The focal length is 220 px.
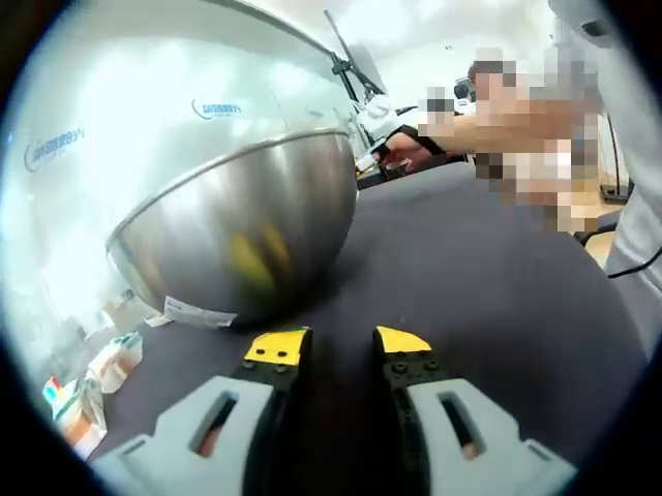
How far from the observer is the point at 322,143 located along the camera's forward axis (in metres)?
0.12

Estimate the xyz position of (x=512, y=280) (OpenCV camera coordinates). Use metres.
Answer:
(0.121, 0.024, 0.115)

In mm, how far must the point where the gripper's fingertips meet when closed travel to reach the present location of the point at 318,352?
26

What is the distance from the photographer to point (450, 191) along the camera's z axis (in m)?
0.36

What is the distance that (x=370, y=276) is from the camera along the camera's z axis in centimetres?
20.6

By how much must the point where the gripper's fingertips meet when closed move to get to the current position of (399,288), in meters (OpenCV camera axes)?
(0.053, -0.016, 0.047)

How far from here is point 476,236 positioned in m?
0.19

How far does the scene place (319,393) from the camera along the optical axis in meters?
0.10

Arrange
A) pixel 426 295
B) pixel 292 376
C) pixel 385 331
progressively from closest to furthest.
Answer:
pixel 292 376 → pixel 385 331 → pixel 426 295

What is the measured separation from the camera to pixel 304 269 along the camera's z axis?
0.476ft

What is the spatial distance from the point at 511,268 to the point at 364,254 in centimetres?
16.4

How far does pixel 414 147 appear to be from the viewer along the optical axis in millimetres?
339

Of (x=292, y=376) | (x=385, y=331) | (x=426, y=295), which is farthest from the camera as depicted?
(x=426, y=295)

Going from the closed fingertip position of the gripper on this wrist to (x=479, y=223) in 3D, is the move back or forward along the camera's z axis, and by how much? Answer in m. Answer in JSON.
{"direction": "forward", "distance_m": 0.087}

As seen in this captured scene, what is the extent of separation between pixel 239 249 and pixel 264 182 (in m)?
0.04

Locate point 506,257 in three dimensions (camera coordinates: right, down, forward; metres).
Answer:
(0.136, 0.010, 0.139)

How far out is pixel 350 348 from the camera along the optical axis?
0.13 m

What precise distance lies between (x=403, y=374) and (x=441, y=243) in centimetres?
17.0

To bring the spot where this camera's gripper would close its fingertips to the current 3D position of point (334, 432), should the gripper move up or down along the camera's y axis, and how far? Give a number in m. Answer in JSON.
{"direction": "down", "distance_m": 0.038}

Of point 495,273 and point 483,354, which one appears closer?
point 483,354

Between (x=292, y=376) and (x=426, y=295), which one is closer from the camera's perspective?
(x=292, y=376)

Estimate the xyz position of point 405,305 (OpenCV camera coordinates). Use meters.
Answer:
(0.049, 0.043, 0.149)

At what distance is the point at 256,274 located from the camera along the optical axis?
0.12 meters

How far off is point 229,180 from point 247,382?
3.56 inches

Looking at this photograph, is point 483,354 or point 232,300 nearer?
point 483,354

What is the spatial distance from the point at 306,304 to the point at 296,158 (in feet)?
0.45

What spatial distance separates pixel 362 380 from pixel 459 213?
24.5 cm
